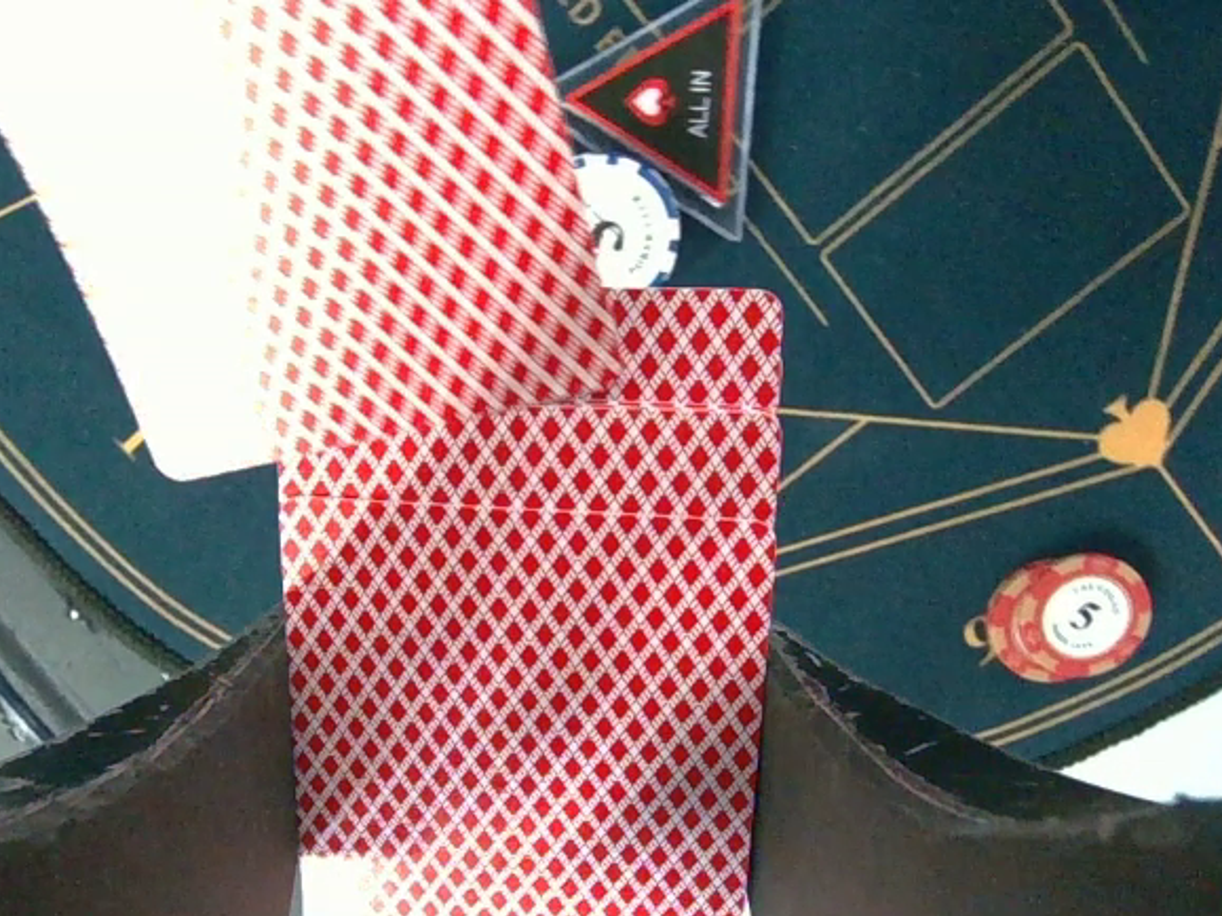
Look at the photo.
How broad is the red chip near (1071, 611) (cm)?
5.0cm

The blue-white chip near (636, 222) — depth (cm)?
23.5cm

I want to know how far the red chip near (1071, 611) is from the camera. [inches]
11.1in

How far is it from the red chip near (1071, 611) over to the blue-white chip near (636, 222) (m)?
0.183m

